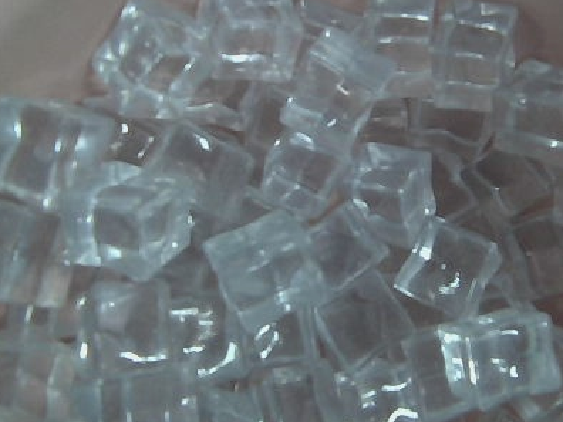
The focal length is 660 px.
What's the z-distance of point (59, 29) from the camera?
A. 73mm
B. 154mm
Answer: B.
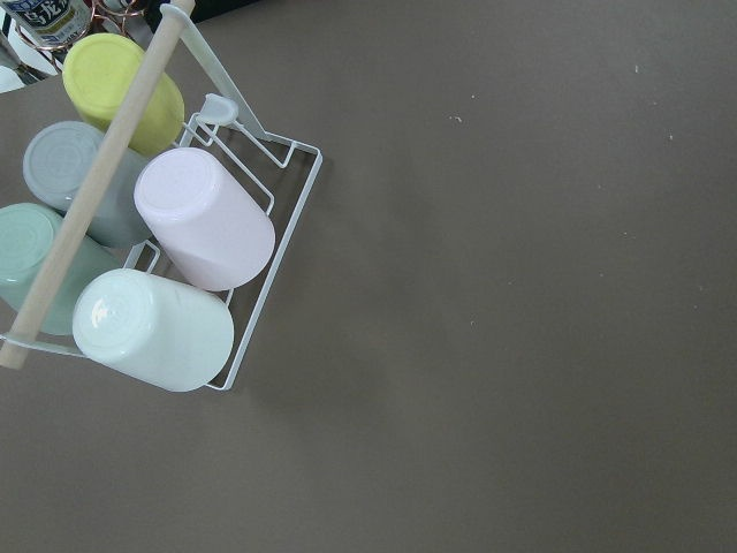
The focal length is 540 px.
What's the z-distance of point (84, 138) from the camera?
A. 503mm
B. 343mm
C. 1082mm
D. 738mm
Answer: B.
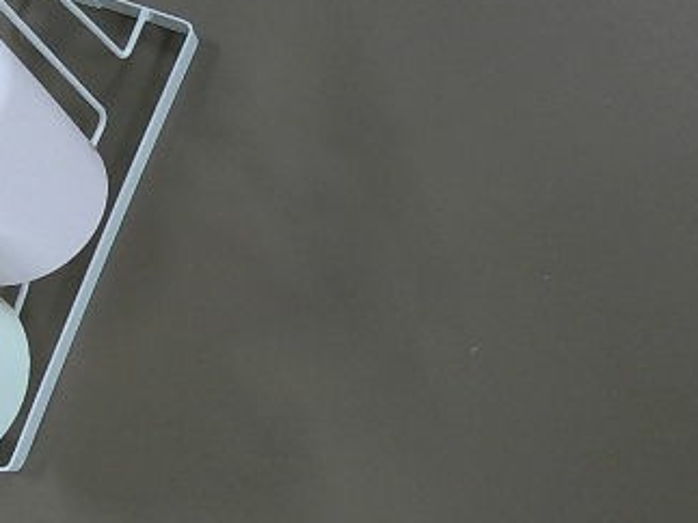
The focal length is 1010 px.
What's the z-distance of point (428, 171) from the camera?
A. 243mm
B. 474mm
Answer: B.
